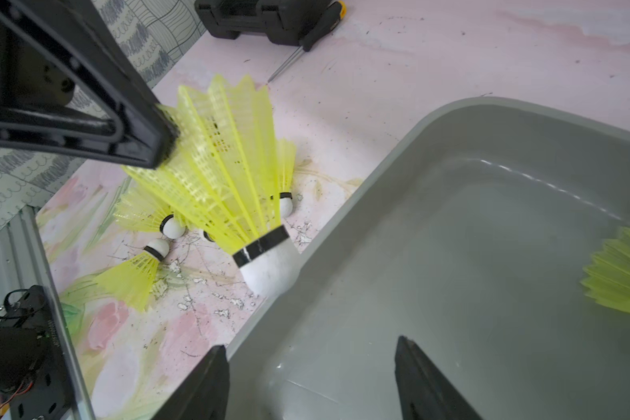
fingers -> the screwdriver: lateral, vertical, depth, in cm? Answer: Right by 3.1 centimeters, up by 14.7 centimeters, forward by 42.1 centimeters.
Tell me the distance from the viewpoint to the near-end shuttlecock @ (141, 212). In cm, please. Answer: 34.1 centimeters.
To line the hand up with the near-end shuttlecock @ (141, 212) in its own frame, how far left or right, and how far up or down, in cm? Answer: Left by 21.6 centimeters, down by 7.2 centimeters.
